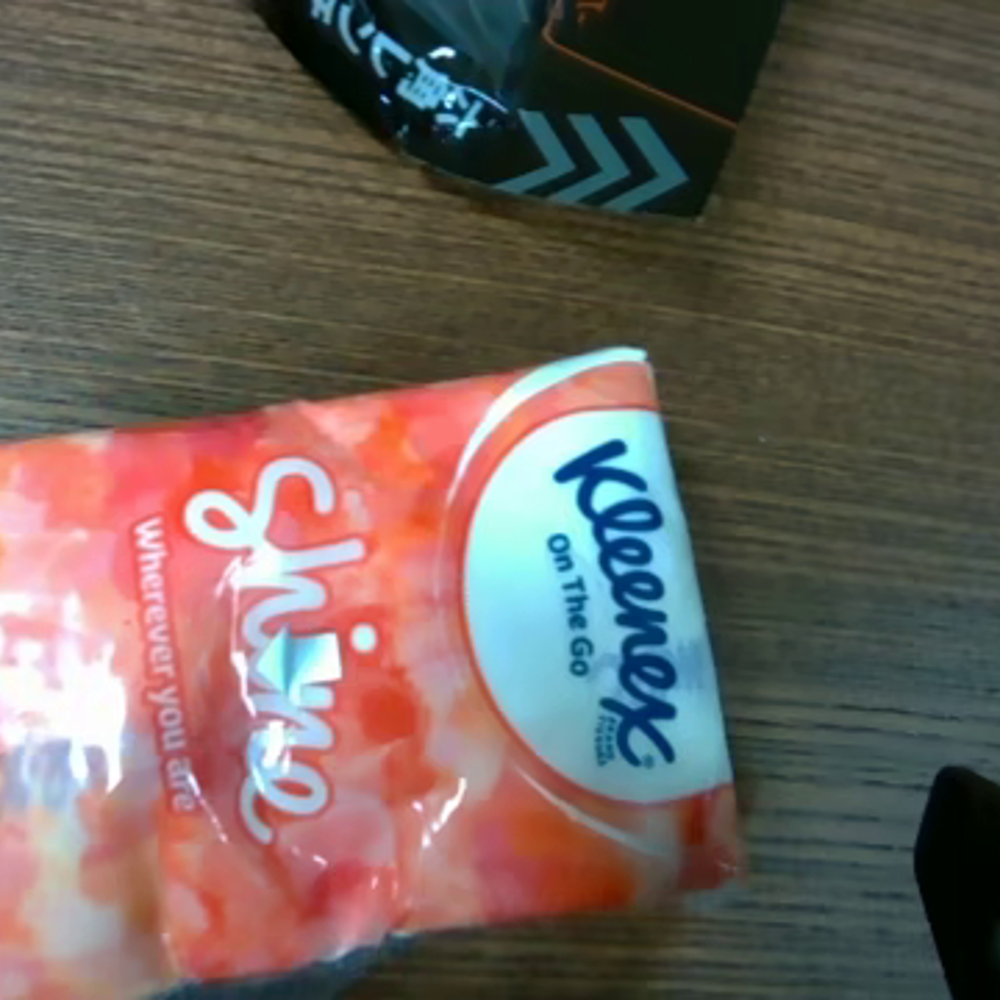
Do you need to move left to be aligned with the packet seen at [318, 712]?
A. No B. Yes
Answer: B. Yes
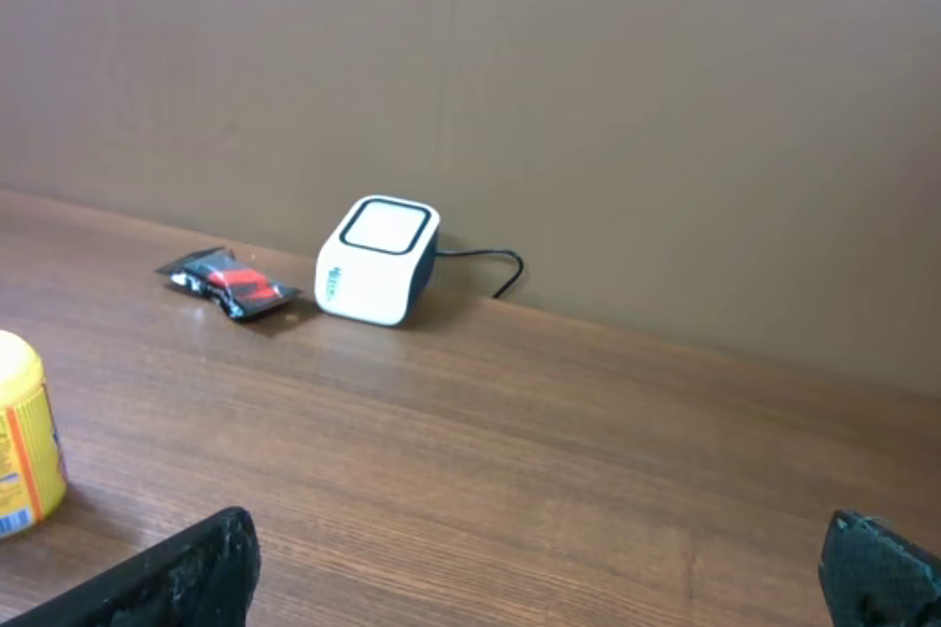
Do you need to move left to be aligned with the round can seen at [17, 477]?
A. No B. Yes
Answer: B. Yes
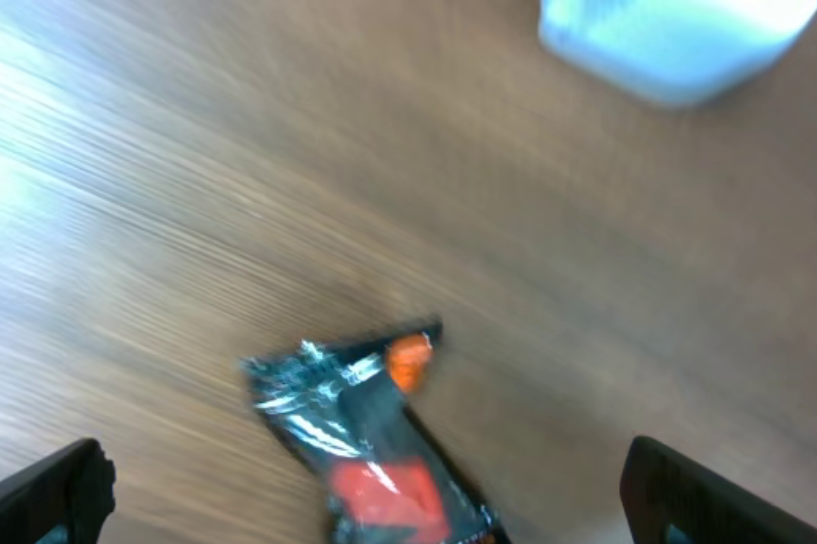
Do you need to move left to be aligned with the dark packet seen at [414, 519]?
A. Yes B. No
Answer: B. No
